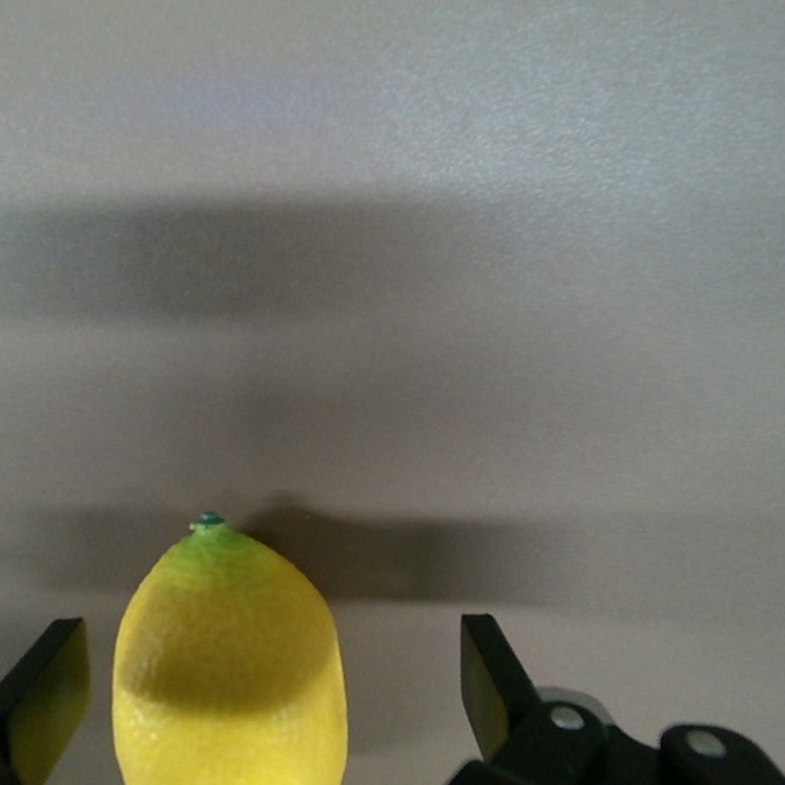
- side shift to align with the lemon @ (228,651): 0.4 inches left
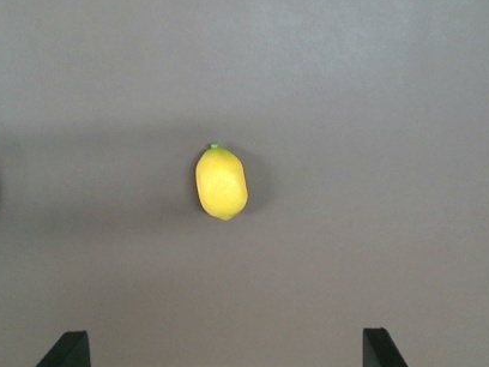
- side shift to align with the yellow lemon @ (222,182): 1.1 inches left
